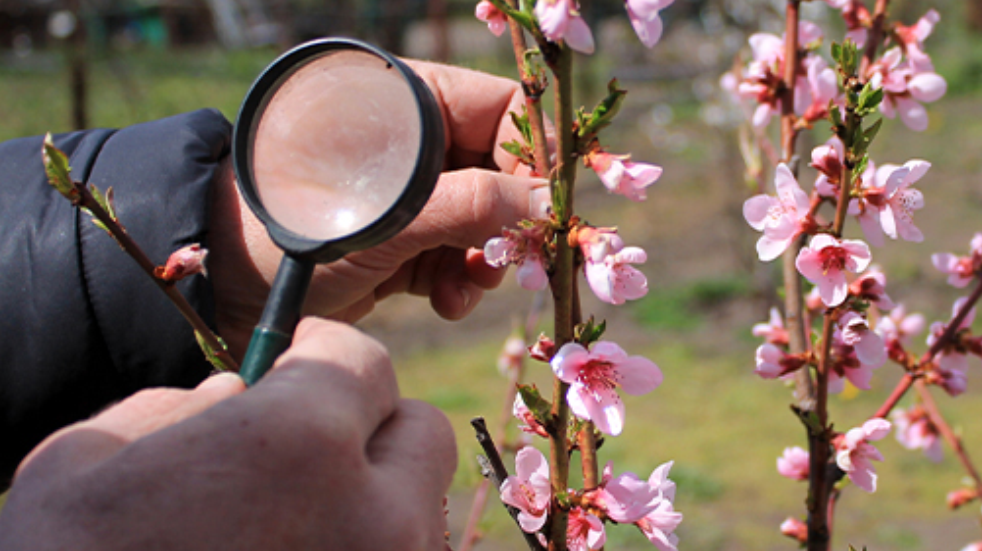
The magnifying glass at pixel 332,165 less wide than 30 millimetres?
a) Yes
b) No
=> b) No
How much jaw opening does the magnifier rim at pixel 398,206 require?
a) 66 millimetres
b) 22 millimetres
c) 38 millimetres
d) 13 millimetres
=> a) 66 millimetres
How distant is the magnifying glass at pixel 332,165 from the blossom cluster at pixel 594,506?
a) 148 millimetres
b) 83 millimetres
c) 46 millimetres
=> a) 148 millimetres
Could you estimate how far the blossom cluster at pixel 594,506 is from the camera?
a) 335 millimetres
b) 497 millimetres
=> b) 497 millimetres
